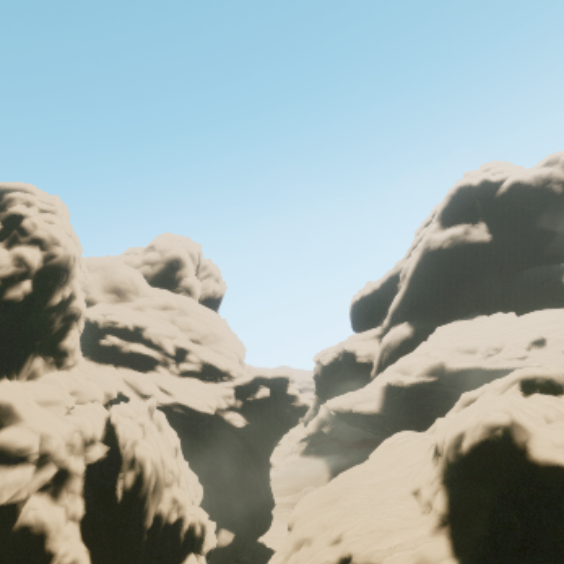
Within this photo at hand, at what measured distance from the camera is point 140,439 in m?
35.8

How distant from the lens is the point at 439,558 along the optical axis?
2410 cm

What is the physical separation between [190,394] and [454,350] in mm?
35149

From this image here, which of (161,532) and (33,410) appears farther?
(161,532)

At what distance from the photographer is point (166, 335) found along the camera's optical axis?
6441cm

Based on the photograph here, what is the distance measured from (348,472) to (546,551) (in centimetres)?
1750

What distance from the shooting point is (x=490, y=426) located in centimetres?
2491

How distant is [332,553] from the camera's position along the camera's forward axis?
2900 centimetres

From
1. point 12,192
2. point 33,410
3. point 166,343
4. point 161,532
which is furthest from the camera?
point 166,343

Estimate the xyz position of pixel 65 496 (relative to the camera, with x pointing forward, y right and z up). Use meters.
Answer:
(30.95, -12.61, -12.67)

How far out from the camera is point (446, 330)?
77733 mm

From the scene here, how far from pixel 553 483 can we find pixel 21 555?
27.6 meters

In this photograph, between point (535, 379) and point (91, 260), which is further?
point (91, 260)

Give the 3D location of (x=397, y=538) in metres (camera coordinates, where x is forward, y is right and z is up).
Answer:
(26.33, 6.06, -13.40)

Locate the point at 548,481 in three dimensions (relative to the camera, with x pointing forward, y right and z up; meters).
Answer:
(23.35, 12.50, -9.38)

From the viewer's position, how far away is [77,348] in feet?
136

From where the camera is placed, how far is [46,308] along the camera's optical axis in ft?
129

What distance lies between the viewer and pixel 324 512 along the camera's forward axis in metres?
34.7

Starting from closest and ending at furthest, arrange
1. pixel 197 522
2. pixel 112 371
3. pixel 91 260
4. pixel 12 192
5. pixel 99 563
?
pixel 99 563 < pixel 197 522 < pixel 12 192 < pixel 112 371 < pixel 91 260

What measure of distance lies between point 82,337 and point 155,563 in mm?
33452

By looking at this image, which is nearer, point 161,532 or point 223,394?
point 161,532

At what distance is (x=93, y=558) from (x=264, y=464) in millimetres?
29401

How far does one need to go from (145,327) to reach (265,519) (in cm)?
2649
